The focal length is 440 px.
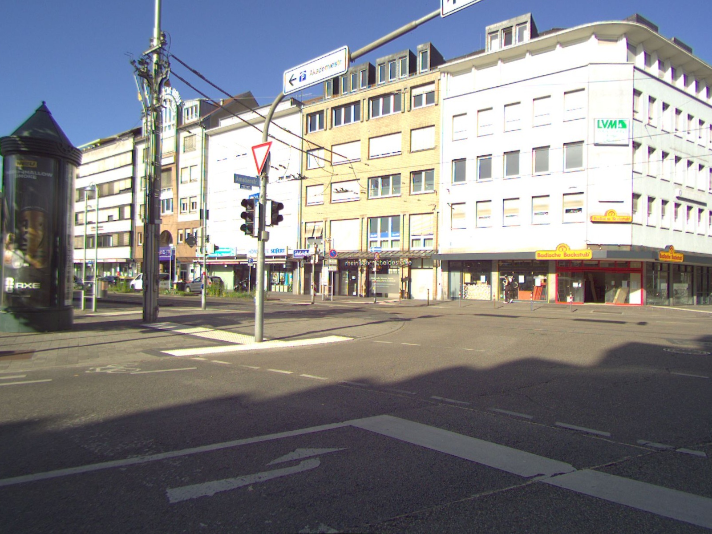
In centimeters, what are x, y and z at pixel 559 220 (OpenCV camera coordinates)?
(1263, -275, 2796)

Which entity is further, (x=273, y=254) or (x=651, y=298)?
(x=273, y=254)

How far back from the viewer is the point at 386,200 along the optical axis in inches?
1362

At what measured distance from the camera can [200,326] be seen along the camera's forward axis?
36.2 feet

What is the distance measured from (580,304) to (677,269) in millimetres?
13493

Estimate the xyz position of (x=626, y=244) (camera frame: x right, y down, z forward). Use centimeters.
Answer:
(1632, -127, 2728)

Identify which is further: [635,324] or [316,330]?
[635,324]

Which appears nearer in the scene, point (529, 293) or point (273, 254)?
point (529, 293)

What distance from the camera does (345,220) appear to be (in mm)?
36909

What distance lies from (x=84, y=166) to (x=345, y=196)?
45.1 meters

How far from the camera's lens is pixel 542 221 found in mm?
28474

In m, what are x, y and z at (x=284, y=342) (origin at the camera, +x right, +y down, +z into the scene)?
(-1.56, 1.57, 9.34)

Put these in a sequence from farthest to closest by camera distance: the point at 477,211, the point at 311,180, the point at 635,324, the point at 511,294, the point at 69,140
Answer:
the point at 311,180 → the point at 477,211 → the point at 511,294 → the point at 635,324 → the point at 69,140

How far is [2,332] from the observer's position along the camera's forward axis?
8906mm

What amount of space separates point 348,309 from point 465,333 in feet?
24.7

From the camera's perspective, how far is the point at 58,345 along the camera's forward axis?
8.05m

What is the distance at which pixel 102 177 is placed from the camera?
190ft

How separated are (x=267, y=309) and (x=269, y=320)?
14.1 feet

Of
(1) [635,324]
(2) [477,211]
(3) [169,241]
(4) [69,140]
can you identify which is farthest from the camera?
(3) [169,241]

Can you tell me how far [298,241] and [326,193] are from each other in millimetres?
4975

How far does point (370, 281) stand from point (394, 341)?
26.0 m

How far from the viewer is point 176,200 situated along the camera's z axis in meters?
48.6

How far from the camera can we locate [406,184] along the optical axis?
33.8 m
